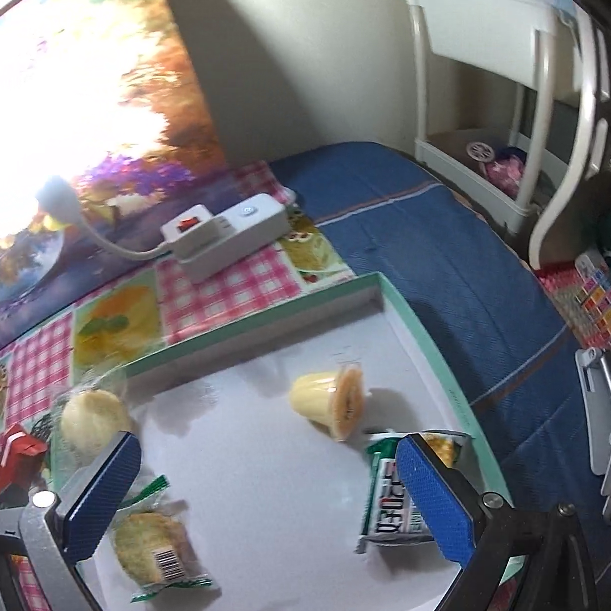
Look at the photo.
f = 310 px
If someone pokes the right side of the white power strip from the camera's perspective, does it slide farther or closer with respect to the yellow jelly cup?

Farther.

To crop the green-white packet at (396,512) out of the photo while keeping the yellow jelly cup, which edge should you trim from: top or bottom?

Bottom.

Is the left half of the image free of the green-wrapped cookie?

No.

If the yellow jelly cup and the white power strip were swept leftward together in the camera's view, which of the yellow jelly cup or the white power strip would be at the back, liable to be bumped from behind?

The yellow jelly cup.

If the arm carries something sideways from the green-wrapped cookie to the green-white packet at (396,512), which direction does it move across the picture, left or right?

Right.

